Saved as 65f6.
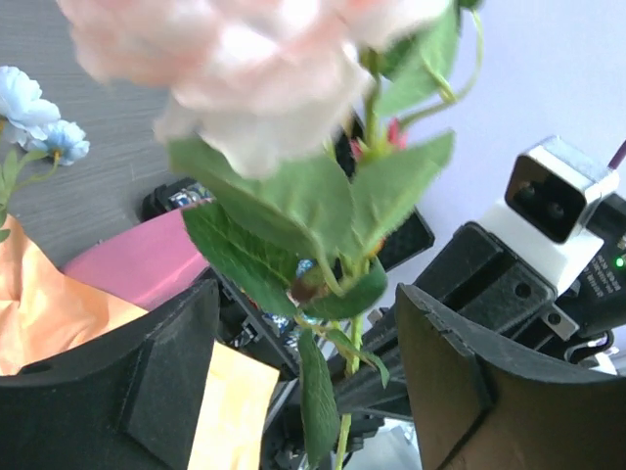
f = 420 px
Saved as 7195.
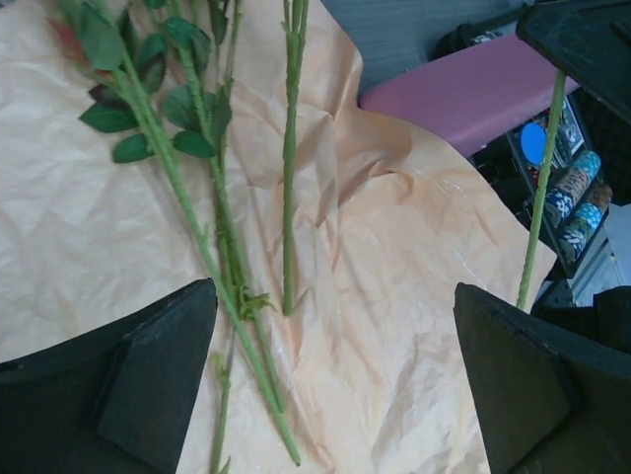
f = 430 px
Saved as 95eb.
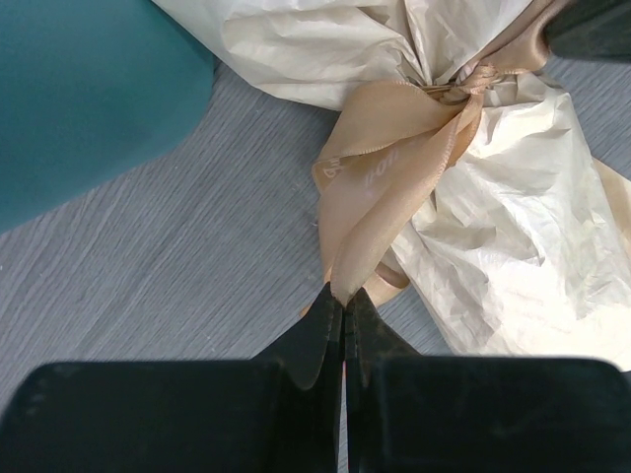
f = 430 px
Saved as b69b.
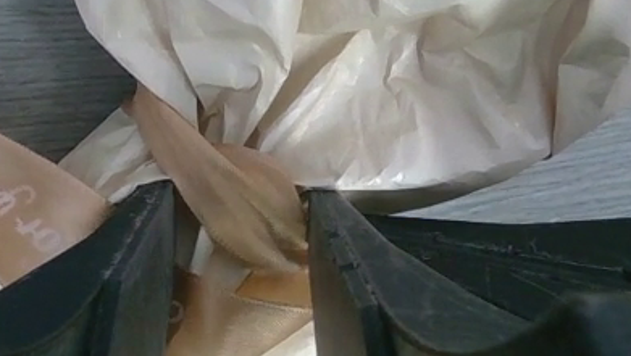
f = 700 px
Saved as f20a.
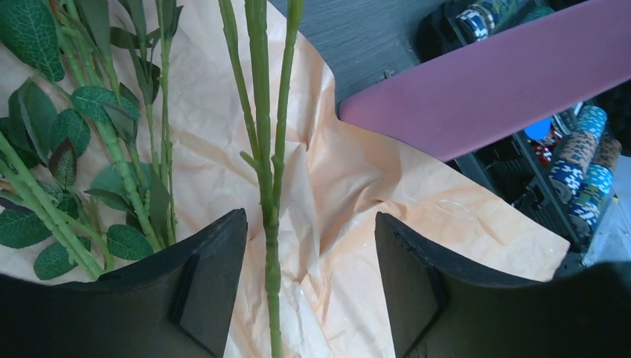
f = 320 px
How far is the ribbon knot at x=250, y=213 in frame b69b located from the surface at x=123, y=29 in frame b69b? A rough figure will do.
~45 mm

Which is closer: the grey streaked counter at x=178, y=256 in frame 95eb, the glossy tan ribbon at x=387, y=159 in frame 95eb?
the glossy tan ribbon

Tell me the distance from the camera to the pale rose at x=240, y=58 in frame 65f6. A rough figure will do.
~59 mm

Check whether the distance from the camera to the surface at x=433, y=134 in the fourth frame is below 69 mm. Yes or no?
no

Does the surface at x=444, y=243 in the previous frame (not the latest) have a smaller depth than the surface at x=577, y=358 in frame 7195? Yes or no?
no

